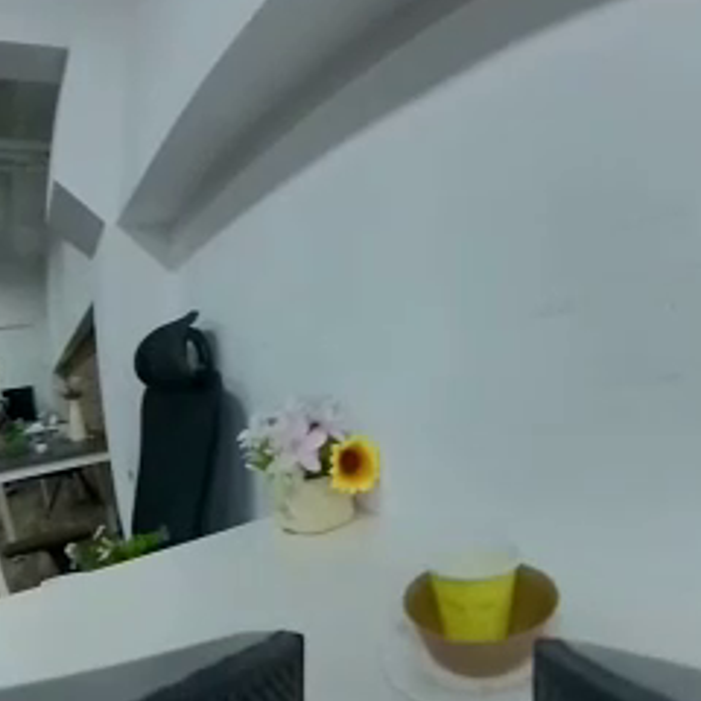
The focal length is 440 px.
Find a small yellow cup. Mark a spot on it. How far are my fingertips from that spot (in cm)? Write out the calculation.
Where the fingertips would meet: pixel (392, 627), depth ≈ 10.7 cm
Small yellow cup: pixel (468, 582), depth ≈ 29.8 cm
Ahead = object depth - fingertip depth = 29.8 - 10.7 = 19.1 cm
Right of the fingertips ≈ 4.1 cm
Down from the fingertips ≈ 6.1 cm
Total distance = √(ahead² + right² + down²) = √(19.1² + 4.1² + 6.1²) = 20.5 cm
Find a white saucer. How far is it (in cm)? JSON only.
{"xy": [410, 670], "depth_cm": 30.3}
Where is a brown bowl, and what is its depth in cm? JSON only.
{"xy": [535, 597], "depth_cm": 31.4}
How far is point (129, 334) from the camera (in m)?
1.146
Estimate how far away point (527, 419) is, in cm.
45.9
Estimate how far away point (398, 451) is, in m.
0.607
